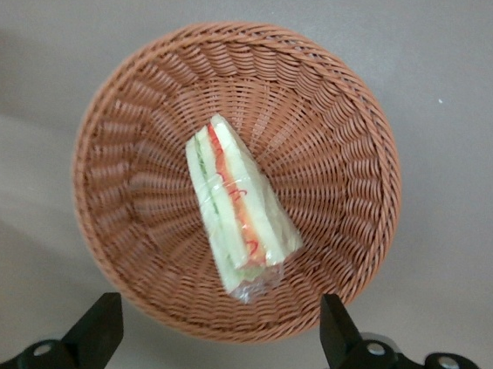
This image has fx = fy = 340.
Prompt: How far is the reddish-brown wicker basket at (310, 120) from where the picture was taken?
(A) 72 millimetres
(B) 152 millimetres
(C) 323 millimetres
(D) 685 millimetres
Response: (C) 323 millimetres

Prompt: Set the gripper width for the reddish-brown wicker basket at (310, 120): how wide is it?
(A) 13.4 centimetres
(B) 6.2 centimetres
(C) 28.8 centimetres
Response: (C) 28.8 centimetres

